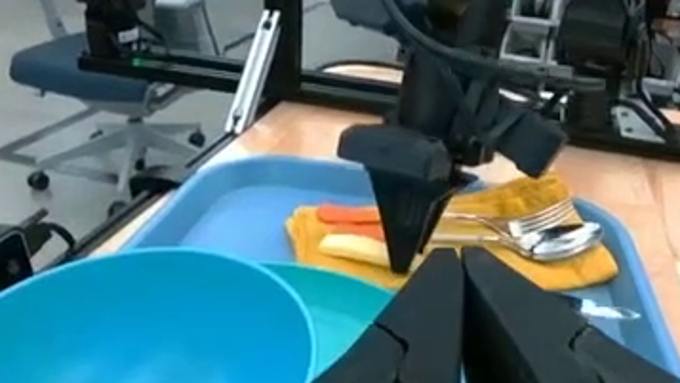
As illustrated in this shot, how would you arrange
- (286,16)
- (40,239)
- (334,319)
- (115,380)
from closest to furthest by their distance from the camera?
(115,380) → (334,319) → (40,239) → (286,16)

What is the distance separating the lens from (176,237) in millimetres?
470

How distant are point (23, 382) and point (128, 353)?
4.4 cm

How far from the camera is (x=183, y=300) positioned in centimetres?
31.3

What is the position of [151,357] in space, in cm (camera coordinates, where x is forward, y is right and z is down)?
(30.9, -9.0, 8.0)

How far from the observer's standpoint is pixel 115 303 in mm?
308

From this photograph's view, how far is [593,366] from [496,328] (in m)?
0.02

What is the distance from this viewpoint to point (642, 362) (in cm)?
6.3

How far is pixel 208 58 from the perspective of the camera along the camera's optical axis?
2.686 feet

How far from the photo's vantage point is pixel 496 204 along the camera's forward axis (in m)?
0.50

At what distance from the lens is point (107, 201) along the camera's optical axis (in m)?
2.19

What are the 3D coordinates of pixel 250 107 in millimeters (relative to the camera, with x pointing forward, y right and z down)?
(684, -96, -92)

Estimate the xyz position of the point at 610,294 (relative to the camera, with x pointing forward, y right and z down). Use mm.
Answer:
(426, 193, 73)

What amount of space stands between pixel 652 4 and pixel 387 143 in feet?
6.82

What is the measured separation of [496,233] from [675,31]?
6.397 ft

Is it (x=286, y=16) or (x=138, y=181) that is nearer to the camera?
(x=138, y=181)

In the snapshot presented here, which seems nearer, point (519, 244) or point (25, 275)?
point (25, 275)

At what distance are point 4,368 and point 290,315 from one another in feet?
0.40

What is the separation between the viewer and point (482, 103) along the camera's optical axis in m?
0.38

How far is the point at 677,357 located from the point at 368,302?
0.592ft

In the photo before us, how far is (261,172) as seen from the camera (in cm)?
56.3

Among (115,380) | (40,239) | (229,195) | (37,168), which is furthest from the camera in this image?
(37,168)

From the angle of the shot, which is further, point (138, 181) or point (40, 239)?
point (138, 181)
